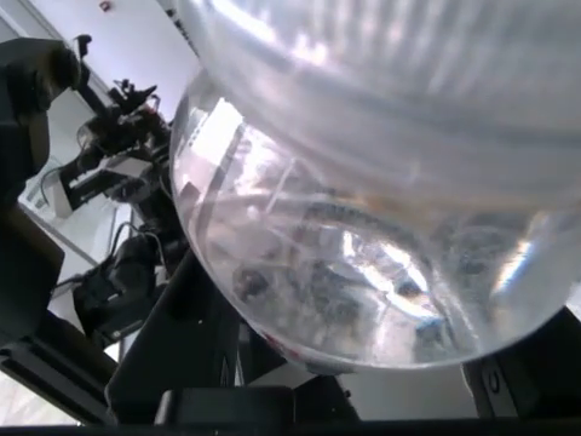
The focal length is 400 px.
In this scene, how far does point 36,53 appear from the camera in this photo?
0.174 m

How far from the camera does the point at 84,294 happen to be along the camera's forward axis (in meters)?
0.578

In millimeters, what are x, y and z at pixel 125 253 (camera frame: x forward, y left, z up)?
(577, 239, -51)

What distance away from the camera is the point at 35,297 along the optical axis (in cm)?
22.9

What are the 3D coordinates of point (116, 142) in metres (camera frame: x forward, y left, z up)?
(1.235, 0.538, 0.236)

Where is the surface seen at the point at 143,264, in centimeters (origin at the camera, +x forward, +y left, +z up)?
(56.6, 20.8, -6.6)

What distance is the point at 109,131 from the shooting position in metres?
1.245

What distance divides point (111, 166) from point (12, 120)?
108.6 centimetres

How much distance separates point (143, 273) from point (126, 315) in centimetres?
7.5

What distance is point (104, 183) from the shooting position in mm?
1163

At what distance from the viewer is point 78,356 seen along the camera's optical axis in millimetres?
261

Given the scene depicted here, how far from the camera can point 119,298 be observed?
1.896 feet

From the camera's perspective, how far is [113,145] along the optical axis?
1.220 meters

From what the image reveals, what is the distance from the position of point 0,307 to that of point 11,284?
0.046 feet

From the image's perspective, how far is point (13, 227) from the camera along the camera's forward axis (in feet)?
0.691
